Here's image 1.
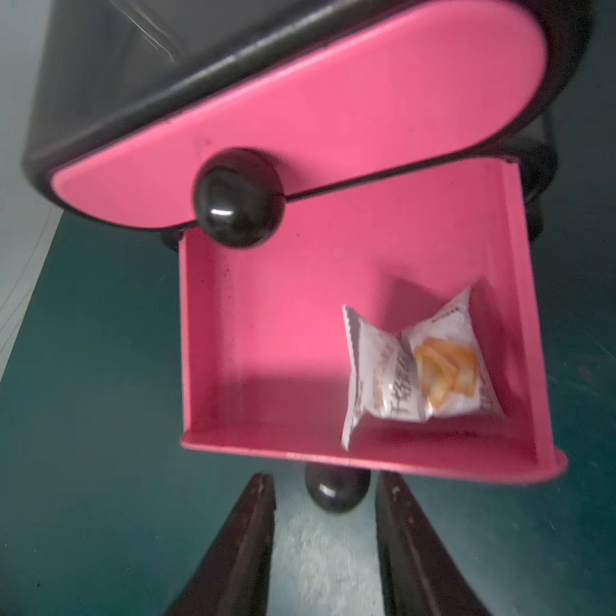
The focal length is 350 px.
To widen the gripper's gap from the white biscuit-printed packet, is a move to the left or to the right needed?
Left.

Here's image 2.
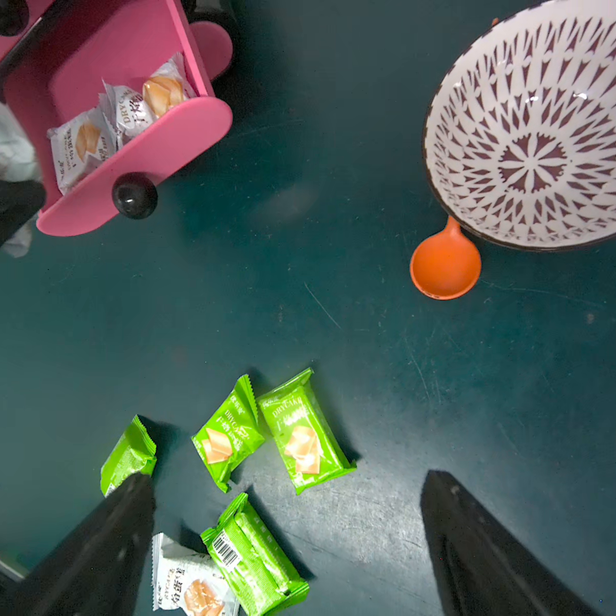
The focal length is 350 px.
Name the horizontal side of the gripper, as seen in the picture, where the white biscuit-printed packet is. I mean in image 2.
Left.

